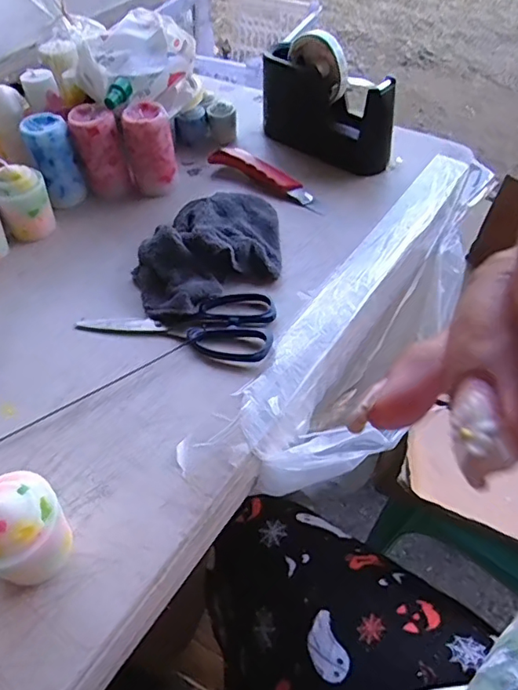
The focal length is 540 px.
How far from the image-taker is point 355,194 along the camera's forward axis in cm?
63.9

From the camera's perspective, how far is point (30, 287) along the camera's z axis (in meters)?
0.555

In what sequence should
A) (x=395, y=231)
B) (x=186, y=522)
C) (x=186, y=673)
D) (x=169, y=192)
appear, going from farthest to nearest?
(x=186, y=673), (x=169, y=192), (x=395, y=231), (x=186, y=522)

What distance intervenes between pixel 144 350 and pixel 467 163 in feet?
1.551

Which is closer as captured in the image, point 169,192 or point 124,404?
point 124,404

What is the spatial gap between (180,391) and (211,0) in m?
1.183

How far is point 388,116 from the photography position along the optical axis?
0.609 m

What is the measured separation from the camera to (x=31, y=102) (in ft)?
2.084

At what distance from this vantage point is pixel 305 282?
530mm

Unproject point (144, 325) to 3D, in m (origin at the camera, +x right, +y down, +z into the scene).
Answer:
(-0.106, -0.018, 0.495)

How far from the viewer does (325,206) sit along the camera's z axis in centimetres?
62.3

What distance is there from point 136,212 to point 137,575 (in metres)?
0.425

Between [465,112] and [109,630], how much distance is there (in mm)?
2665

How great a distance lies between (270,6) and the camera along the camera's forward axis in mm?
1236

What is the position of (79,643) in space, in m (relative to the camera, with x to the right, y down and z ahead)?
(-0.109, 0.182, 0.327)

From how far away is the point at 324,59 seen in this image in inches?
24.34

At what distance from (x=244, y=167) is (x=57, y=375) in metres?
0.348

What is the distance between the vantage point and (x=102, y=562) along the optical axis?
35.8 centimetres

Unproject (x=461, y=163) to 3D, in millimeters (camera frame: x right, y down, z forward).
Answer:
(250, -224, 659)

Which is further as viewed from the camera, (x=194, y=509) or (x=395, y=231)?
(x=395, y=231)

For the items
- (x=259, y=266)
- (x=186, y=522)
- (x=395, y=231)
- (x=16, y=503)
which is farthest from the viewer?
(x=395, y=231)

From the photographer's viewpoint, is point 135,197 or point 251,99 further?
point 251,99

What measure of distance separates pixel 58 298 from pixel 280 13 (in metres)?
1.020
